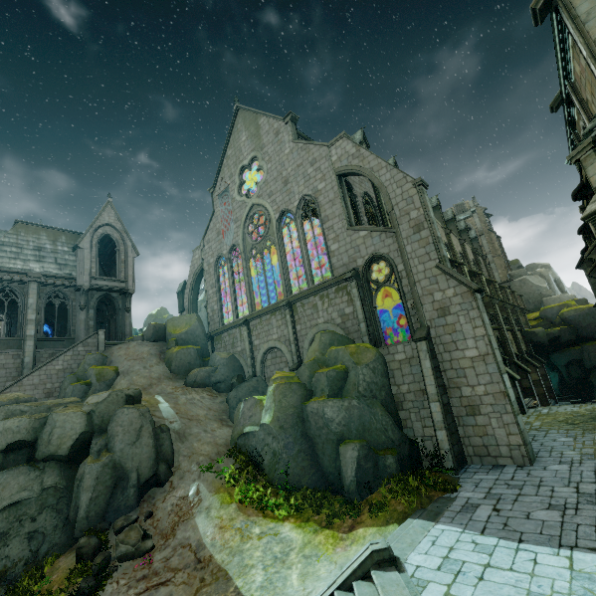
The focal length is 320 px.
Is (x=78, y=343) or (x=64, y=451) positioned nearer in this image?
(x=64, y=451)

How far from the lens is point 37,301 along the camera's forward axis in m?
26.6

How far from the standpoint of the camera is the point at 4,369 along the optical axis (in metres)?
24.1

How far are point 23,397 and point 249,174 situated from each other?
26.1 metres

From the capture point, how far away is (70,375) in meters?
24.0

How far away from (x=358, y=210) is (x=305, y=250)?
4.87 m

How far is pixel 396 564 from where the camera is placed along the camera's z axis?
7.88 meters

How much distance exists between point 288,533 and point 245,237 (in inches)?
852

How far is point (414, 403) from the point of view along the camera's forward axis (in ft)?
51.0

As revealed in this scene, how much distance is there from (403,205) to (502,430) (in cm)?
1192

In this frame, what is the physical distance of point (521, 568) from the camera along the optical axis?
6972 millimetres

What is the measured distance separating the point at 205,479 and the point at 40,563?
20.6 ft

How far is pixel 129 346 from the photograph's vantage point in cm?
2664

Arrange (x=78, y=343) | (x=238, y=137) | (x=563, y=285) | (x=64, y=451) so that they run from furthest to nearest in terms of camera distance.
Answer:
(x=563, y=285)
(x=238, y=137)
(x=78, y=343)
(x=64, y=451)

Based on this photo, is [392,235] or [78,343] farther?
[78,343]

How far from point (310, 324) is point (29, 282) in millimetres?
23605

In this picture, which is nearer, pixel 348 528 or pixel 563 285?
pixel 348 528

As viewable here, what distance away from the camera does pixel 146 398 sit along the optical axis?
20.6m

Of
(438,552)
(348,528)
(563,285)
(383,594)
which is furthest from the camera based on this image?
(563,285)

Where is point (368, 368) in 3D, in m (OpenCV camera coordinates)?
(3.42, 3.36, 15.25)

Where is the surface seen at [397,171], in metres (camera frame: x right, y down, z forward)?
(5.72, -7.25, 17.95)

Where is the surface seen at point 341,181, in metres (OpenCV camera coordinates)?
(2.98, -7.87, 21.23)

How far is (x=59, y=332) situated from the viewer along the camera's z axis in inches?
1303
